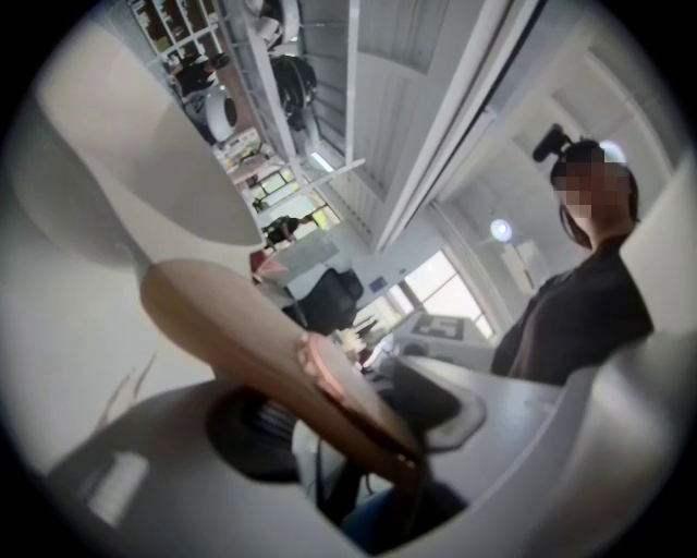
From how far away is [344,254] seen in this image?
4.13 meters

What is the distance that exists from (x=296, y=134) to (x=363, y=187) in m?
2.73

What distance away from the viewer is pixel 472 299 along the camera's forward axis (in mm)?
4706

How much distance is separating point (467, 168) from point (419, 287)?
10.989ft

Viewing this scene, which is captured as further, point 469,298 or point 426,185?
point 469,298

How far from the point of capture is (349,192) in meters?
3.89

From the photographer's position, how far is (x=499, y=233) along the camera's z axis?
311.7 centimetres

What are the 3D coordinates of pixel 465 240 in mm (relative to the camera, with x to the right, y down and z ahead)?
(3599, -1216, 4434)

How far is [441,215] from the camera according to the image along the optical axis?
4301 millimetres

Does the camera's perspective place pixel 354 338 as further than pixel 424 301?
No

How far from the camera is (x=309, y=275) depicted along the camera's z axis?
146.92 inches

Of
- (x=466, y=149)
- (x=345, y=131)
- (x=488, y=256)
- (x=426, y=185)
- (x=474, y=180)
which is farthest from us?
(x=488, y=256)

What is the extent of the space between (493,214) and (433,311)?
3.39 meters

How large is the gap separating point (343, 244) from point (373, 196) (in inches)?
64.55

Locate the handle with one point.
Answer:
[261,338]

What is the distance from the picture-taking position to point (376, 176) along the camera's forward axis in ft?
8.37

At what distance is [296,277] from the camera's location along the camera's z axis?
3.74 m

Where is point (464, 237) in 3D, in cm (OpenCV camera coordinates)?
(357.9, -132.4, 445.0)
